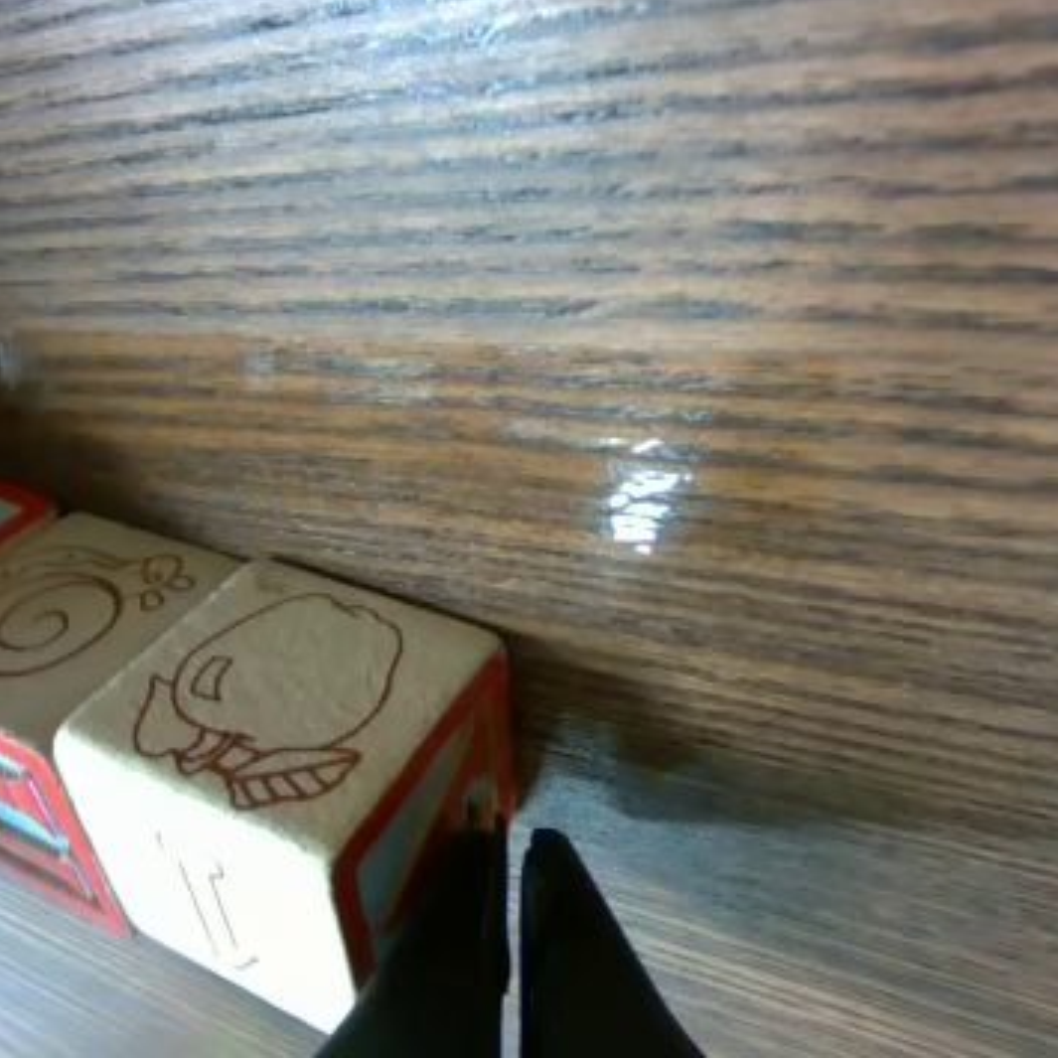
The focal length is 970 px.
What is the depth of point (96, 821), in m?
0.087
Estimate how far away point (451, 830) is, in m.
0.090
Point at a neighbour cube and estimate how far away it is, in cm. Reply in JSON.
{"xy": [278, 758], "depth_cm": 8.0}
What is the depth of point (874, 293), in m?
0.061
